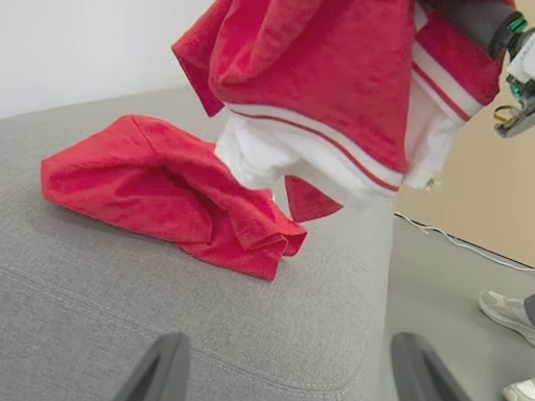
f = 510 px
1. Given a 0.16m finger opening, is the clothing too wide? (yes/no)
No
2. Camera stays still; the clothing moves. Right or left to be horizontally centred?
right
